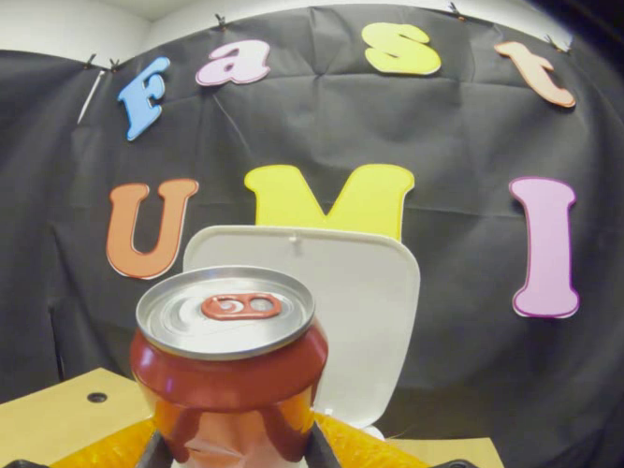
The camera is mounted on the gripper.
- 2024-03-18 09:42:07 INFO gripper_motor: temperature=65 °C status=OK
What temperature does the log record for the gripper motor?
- The log records a gripper motor temperature of 65 °C.
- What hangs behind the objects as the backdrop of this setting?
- A large black sheet of material hangs behind the objects.
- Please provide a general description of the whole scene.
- A red drink can with a silver top is in the foreground, close to the camera, with an upright white panel with rounded corners behind it. Large colourful letters are attached to a black backdrop, and parts of a light wood-coloured surface are visible near the bottom.
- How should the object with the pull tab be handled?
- It should be held upright by its sides with a gentle grip, so that its thin wall is not dented.
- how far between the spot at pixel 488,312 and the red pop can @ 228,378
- Around 56.2 cm.
